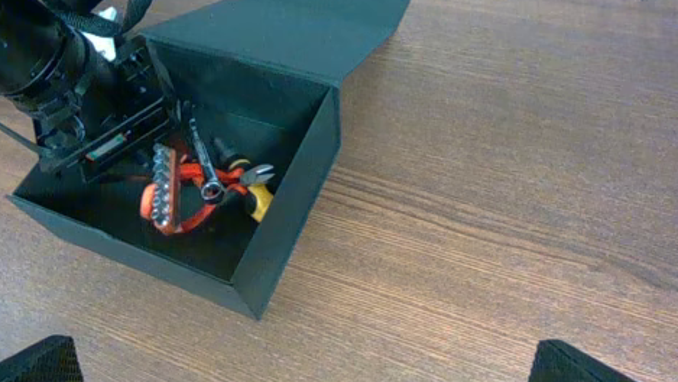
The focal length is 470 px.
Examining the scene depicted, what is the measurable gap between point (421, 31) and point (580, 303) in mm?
315

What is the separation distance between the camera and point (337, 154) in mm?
442

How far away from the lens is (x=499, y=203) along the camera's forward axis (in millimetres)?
412

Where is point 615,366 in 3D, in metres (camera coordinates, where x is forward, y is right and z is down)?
(0.345, 0.195, 0.124)

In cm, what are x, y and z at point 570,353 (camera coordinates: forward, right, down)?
(8.7, 4.1, 2.9)

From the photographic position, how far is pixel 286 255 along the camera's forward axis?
1.268 ft

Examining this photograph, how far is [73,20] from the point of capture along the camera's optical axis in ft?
0.821

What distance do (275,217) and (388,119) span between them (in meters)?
0.179

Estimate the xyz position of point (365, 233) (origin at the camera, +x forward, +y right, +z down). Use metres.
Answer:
(0.401, 0.021, 0.036)

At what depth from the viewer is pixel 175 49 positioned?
41.2cm

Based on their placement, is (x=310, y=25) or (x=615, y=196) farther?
(x=310, y=25)

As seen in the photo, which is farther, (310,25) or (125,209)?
(310,25)

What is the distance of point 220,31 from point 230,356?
296 millimetres

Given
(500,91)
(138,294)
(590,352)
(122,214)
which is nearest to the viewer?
(590,352)

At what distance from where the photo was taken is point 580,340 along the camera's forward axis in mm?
354

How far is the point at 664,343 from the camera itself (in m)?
0.352

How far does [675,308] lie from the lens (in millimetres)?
364

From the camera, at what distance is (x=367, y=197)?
41.8 centimetres

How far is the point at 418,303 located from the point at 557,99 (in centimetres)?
24.9

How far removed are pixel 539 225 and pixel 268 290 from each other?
23.0cm

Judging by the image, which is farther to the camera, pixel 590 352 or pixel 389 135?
pixel 389 135

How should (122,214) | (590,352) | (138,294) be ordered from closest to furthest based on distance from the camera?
(590,352)
(138,294)
(122,214)

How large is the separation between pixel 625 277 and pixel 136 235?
15.76 inches
